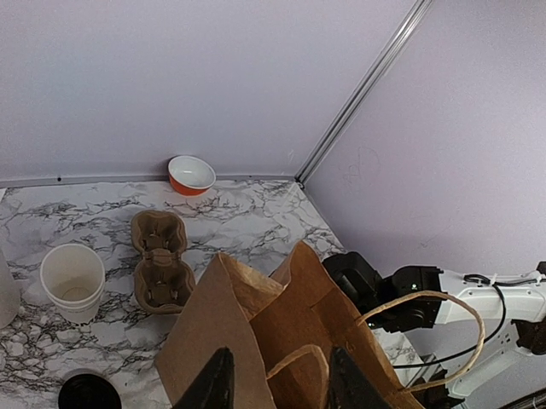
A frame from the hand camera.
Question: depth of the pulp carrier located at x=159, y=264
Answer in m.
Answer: 0.459 m.

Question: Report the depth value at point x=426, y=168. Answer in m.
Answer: 0.695 m.

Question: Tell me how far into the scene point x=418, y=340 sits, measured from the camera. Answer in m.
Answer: 0.718 m.

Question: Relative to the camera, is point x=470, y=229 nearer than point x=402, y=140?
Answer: Yes.

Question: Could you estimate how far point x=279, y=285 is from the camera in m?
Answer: 0.221 m.

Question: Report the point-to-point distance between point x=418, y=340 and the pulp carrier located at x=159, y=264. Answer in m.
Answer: 0.727 m.

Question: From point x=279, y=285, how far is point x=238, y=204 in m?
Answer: 0.536 m.

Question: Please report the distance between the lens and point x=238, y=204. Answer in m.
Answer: 0.742 m.

